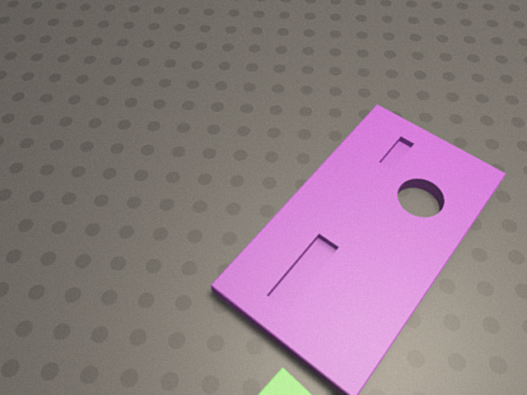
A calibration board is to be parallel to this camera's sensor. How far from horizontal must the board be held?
33 deg
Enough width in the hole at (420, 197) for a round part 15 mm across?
Yes
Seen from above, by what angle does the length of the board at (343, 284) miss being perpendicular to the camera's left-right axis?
40 deg
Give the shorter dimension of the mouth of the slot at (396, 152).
9 mm
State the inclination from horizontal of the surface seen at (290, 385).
0 deg
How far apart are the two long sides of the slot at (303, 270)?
12 mm
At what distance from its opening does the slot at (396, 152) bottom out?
4 mm
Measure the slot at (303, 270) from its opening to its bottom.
5 mm
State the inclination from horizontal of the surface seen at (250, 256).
0 deg
